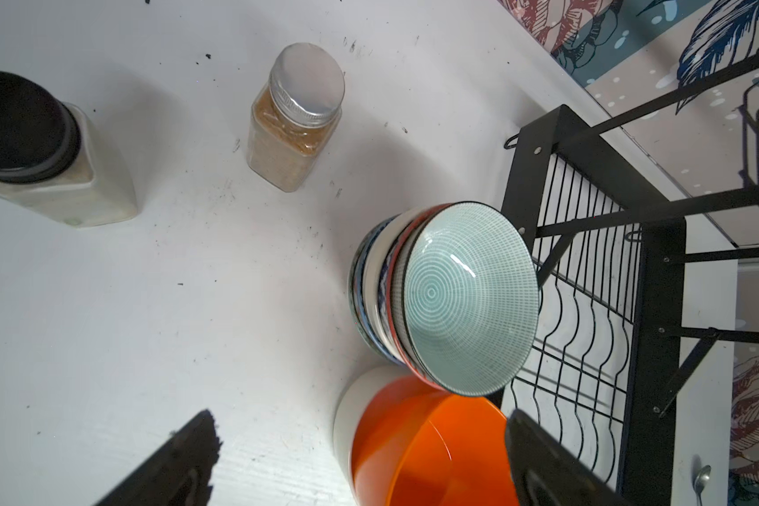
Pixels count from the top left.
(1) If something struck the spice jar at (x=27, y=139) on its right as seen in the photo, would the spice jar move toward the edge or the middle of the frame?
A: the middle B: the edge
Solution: B
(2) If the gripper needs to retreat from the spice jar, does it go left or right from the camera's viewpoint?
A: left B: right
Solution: B
